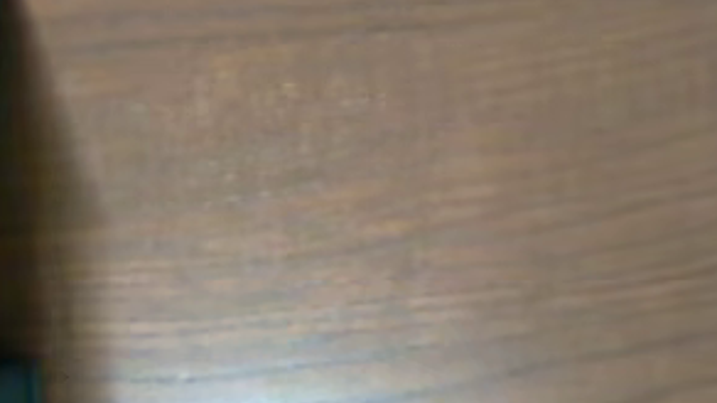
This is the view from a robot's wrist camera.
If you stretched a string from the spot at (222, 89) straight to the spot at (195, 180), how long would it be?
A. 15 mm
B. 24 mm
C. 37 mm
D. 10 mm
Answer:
C.
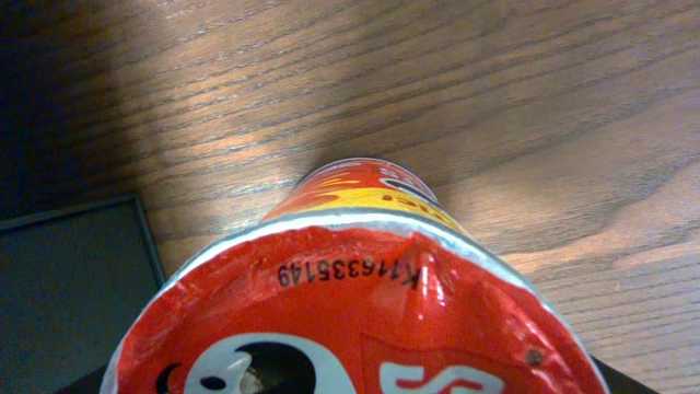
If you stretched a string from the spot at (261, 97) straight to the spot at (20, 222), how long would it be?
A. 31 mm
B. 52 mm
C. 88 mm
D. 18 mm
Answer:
C.
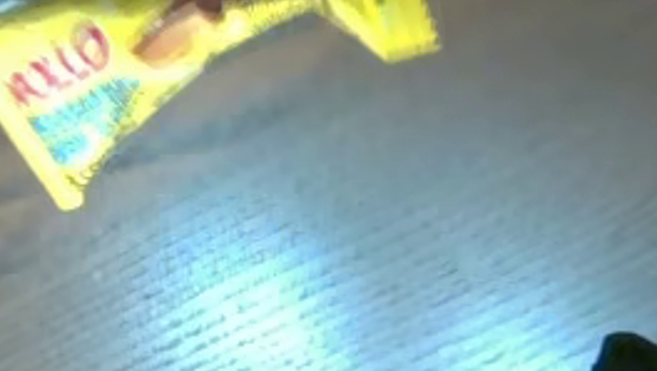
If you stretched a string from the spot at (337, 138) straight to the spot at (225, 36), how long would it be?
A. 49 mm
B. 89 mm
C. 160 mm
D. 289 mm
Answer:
A.
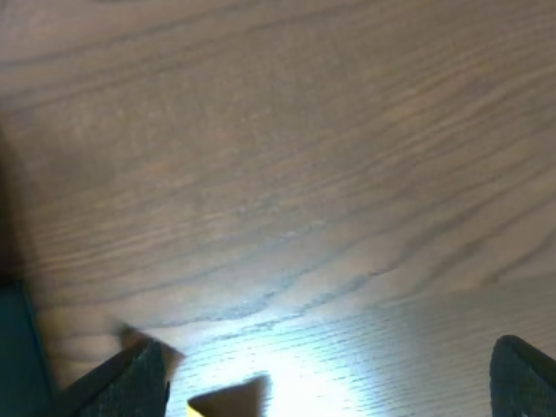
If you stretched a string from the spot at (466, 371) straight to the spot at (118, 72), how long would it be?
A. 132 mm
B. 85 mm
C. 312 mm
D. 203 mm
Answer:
C.
